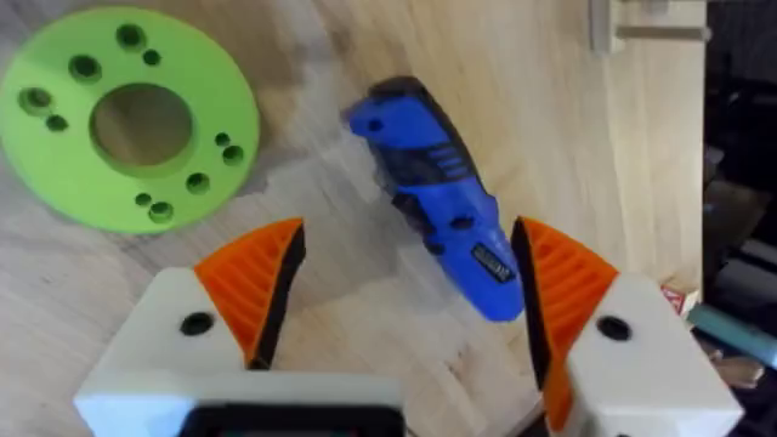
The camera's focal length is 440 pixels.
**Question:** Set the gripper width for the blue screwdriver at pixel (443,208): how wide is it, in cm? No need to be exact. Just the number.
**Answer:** 5

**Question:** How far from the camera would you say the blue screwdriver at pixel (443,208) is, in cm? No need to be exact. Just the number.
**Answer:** 25

